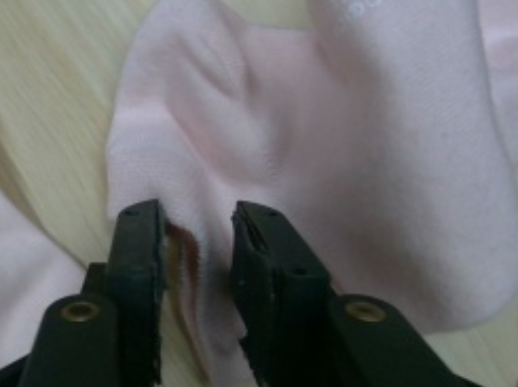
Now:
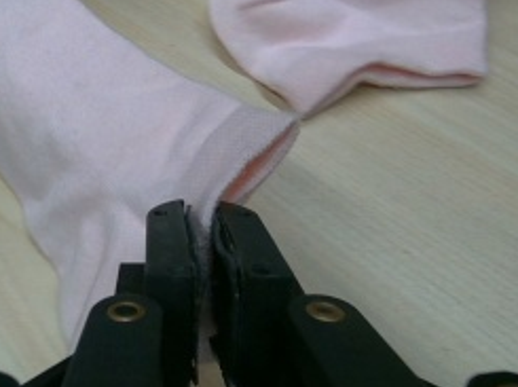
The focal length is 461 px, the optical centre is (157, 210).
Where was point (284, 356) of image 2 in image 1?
on the gripper
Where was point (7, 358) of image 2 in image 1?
out of view
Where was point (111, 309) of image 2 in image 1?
on the gripper
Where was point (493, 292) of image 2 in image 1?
out of view
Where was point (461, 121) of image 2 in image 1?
hidden
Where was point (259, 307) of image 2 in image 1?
on the gripper
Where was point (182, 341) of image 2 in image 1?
on the gripper
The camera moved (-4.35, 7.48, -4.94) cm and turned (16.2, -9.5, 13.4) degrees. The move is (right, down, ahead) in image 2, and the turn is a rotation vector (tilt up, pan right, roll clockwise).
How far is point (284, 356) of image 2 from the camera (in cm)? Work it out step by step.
Same point in image 1: it moves with the camera, so can't triangulate
Depth by eye ≈ 7.3 cm
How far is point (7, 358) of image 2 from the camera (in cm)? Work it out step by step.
Same point in image 1: out of view, so can't triangulate
Depth by eye ≈ 14.7 cm
